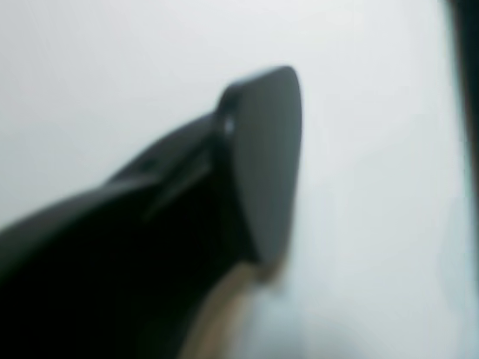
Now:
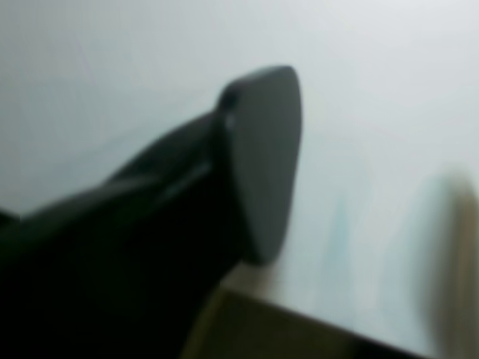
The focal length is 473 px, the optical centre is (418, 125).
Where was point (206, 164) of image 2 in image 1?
on the gripper
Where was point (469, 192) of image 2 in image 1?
hidden
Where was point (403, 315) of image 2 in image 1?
out of view
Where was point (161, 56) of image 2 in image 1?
out of view
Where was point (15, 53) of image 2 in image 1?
out of view
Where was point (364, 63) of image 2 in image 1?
out of view
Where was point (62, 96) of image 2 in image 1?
out of view
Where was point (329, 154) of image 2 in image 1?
out of view
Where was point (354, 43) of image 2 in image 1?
out of view
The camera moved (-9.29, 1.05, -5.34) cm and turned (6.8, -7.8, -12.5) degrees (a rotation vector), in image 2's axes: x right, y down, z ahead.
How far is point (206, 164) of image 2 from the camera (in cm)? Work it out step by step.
Same point in image 1: it moves with the camera, so can't triangulate
Estimated depth ≈ 7.9 cm
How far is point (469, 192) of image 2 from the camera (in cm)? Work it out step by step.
Same point in image 1: hidden, so can't triangulate
Estimated depth ≈ 16.5 cm
